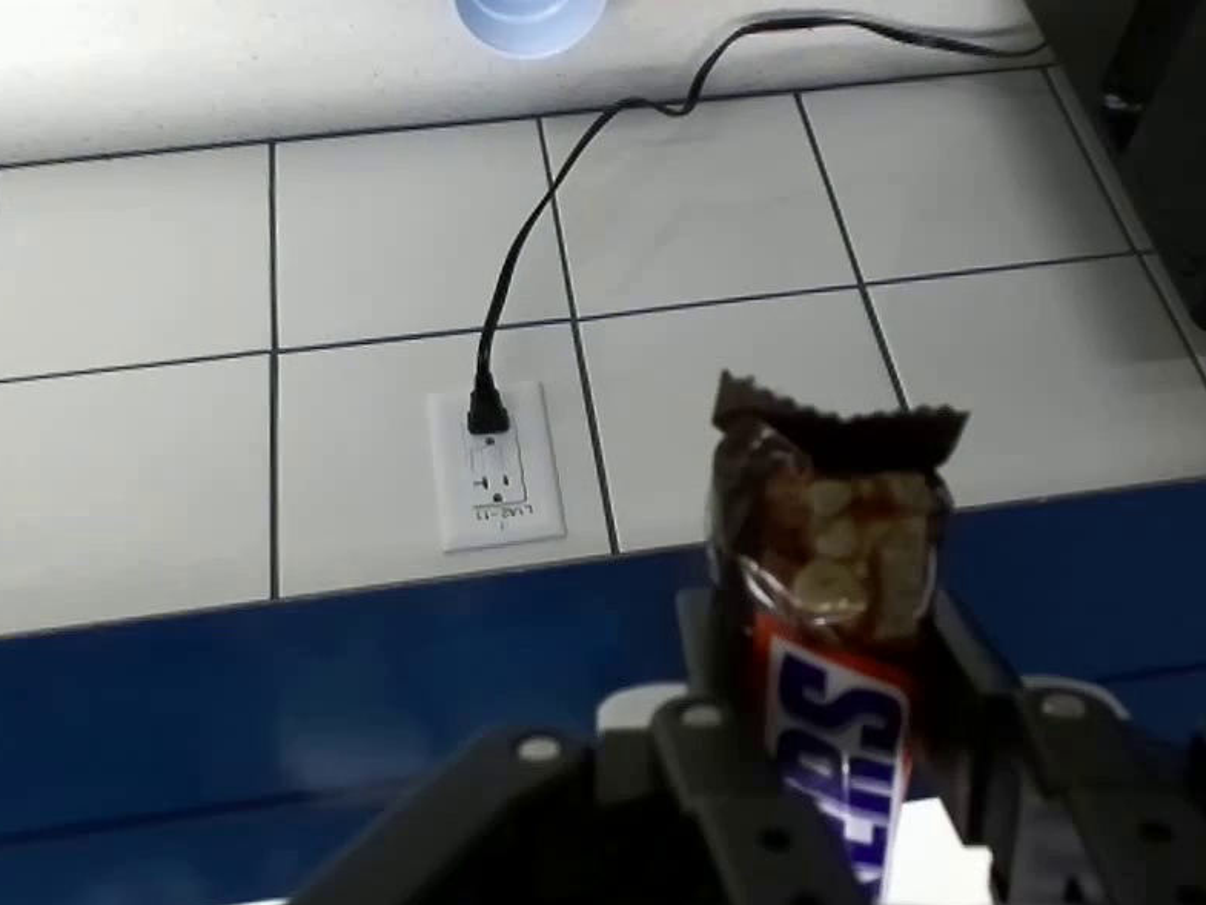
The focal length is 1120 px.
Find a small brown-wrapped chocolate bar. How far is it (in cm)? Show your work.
Pixel: (827, 493)
Opposite edges: (715, 622), (917, 653)
Size in pixels = sqrt((917 - 715)^2 + (653 - 622)^2) = 204 px
Real size ≈ 2.7 cm
Distance = focal length * real size / size in pixels = 1120 * 2.7 / 204 = 14.8 cm
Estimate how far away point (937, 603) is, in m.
0.155
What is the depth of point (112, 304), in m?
0.766
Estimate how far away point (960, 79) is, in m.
0.898
